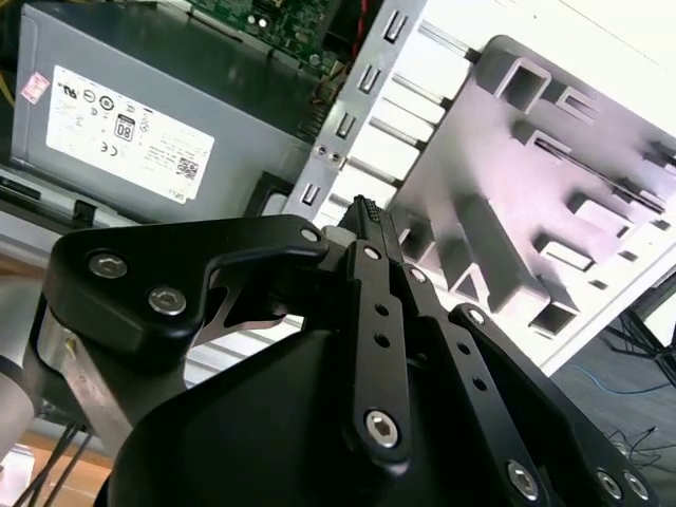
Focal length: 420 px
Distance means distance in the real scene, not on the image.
[request] Length of the straight line joining the spot at <336, 332> and the spot at <270, 382>?
[reply] 24 mm
[request] Does the camera see the spot at <307, 44> at a greater distance than the spot at <484, 341>?
[reply] yes
[request] In this picture, how far from the camera is the spot at <635, 436>?
[reply] 1851 mm
[request] Work out how far the spot at <336, 332> is from the camera's viewpoint.
[reply] 94 mm
[request] Could you tell me how far apart the spot at <635, 436> and the spot at <307, 44> really are?
[reply] 2279 mm
[request] How far from the camera would you say the spot at <66, 164> is?
[reply] 216 mm
